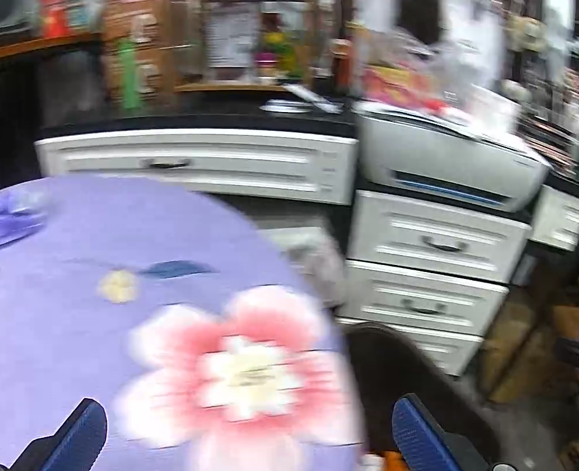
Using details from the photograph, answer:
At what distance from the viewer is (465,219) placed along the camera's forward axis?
74.7cm

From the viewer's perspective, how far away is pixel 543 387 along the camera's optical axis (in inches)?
36.95

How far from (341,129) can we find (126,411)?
649 mm

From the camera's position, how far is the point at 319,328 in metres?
0.249

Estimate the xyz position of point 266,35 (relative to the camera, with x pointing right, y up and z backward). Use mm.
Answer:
(-45, 544, -860)

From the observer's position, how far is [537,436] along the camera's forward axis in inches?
32.84

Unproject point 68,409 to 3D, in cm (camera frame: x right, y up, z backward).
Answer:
(-13.3, -10.1, -16.6)

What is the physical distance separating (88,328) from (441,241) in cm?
75.1

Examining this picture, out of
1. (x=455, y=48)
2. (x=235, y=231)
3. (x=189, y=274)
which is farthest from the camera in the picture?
(x=455, y=48)

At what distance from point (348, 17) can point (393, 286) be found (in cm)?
73.0

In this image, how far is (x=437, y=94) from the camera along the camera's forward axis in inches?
28.72

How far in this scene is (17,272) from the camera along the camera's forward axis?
0.278 m

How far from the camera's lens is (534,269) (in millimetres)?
1051

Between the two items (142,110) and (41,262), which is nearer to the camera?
(41,262)

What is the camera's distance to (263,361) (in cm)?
21.8

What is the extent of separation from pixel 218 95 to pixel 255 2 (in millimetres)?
281

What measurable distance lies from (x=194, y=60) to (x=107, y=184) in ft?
2.201

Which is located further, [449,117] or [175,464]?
[449,117]

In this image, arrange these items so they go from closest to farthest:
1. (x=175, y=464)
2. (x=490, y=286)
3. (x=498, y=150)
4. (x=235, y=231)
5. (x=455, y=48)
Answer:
(x=175, y=464), (x=235, y=231), (x=498, y=150), (x=455, y=48), (x=490, y=286)

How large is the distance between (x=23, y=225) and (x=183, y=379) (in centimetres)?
28.9

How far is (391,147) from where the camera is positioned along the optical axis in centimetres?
66.8

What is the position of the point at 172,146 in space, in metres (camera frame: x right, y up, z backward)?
(-0.251, 0.205, -0.750)

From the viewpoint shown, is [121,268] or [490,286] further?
[490,286]
